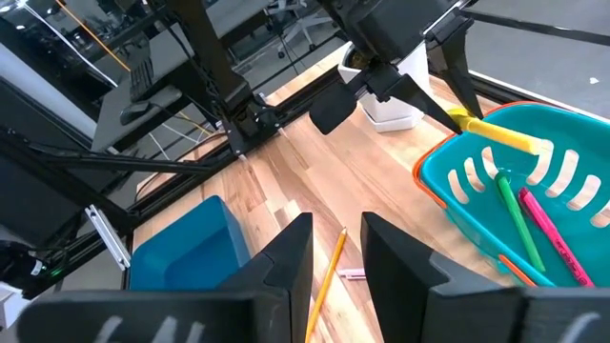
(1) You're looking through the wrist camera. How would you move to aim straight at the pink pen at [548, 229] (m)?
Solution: right: 0.252 m, down: 0.123 m
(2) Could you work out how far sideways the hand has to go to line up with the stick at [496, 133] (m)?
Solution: right: 0.141 m
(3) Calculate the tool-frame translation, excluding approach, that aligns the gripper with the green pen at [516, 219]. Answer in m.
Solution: right: 0.231 m, down: 0.124 m
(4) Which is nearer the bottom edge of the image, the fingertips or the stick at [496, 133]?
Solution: the fingertips
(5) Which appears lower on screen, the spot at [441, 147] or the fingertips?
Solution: the fingertips
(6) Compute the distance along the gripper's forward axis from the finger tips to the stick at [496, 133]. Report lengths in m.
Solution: 0.151 m
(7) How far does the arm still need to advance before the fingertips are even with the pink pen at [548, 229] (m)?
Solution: 0.199 m
